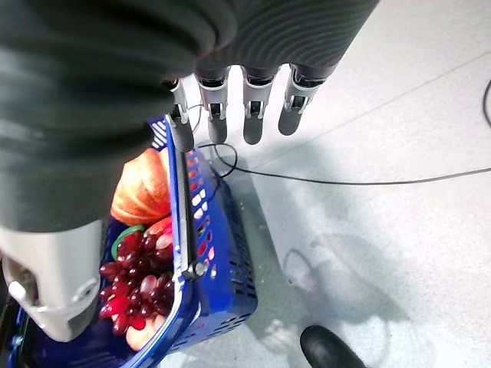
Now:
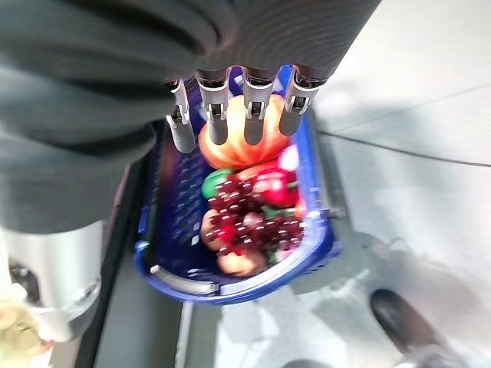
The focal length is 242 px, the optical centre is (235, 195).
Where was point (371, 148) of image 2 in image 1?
[284, 180]
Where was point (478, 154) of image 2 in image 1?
[371, 175]
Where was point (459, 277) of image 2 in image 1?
[378, 297]
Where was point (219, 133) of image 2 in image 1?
on the gripper
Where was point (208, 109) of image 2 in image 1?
on the gripper
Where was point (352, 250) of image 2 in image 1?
[281, 287]
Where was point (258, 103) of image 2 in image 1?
on the gripper
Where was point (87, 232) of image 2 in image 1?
on the gripper
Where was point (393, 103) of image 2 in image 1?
[296, 138]
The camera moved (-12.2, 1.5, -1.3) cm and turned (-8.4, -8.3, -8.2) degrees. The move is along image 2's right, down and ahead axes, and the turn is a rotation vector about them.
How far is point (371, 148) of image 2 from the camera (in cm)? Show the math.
Match in image 1: (284, 180)
Lens distortion: small
Without the rotation = (284, 180) rotated by (8.4, 8.3, 8.2) degrees = (328, 153)
Parallax in x = 328 - 371 = -43 px
Pixels from centre = 328 - 235 = 93 px
Depth = (focal length · move right - pixels from centre · move ahead) / parallax = (242 · (-12.2) - 93 · (-1.3)) / (-43) = (-2952.4 - (-120.9)) / (-43) = -2831.5 / (-43) = 65.8 cm
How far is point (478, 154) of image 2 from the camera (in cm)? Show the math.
Match in image 1: (371, 175)
Lens distortion: small
Without the rotation = (371, 175) rotated by (8.4, 8.3, 8.2) degrees = (429, 160)
Parallax in x = 429 - 478 = -49 px
Pixels from centre = 429 - 235 = 194 px
Depth = (focal length · move right - pixels from centre · move ahead) / parallax = (242 · (-12.2) - 194 · (-1.3)) / (-49) = (-2952.4 - (-252.2)) / (-49) = -2700.2 / (-49) = 55.1 cm
